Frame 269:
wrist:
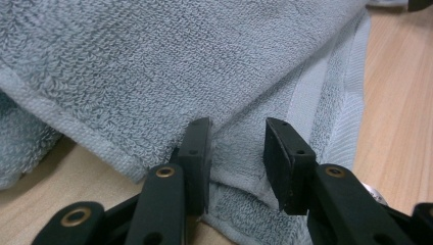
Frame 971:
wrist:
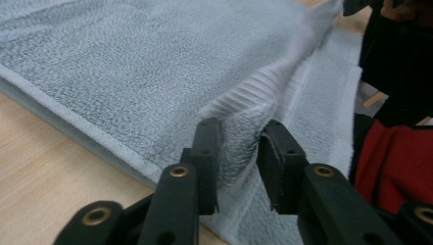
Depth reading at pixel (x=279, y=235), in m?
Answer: The estimated depth of pixel (x=279, y=235) from the camera is 0.122 meters.
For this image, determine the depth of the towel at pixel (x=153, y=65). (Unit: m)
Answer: Judging by eye, the towel at pixel (x=153, y=65) is 0.197 meters from the camera.
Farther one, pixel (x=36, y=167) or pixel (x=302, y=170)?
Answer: Of pixel (x=36, y=167) and pixel (x=302, y=170), the one farther from the camera is pixel (x=36, y=167).
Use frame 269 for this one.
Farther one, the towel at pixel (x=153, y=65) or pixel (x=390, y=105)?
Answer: Comparing the towel at pixel (x=153, y=65) with pixel (x=390, y=105), the object at greater depth is pixel (x=390, y=105).
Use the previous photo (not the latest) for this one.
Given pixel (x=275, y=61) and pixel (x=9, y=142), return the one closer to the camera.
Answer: Looking at pixel (x=275, y=61) and pixel (x=9, y=142), what sits nearer the lens is pixel (x=9, y=142).
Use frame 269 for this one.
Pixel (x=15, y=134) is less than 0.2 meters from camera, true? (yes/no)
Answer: Yes.
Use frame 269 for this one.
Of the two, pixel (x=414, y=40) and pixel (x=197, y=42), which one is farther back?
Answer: Of the pair pixel (x=414, y=40) and pixel (x=197, y=42), the one farther out is pixel (x=414, y=40).
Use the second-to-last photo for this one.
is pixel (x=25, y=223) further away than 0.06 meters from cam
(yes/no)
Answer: Yes.
